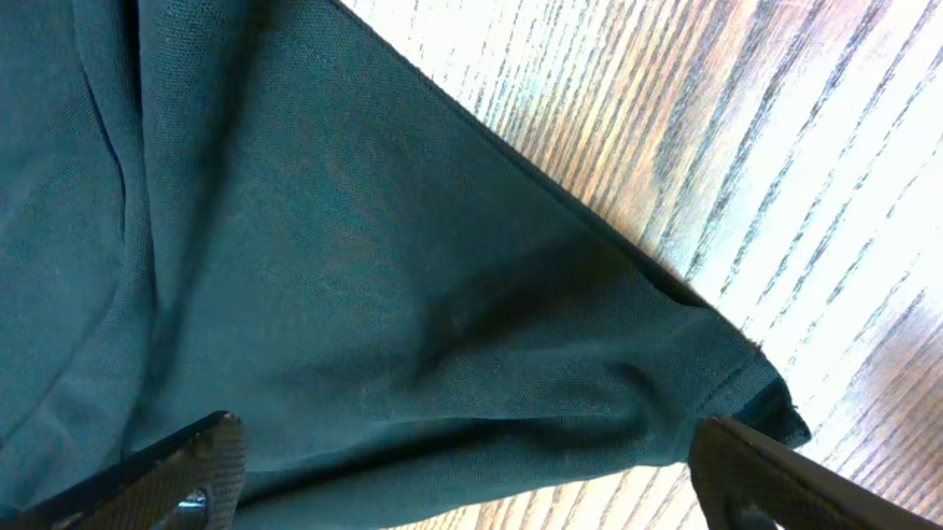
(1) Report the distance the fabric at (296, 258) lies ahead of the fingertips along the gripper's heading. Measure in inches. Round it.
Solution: 3 in
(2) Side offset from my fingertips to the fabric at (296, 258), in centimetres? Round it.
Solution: 6 cm to the left
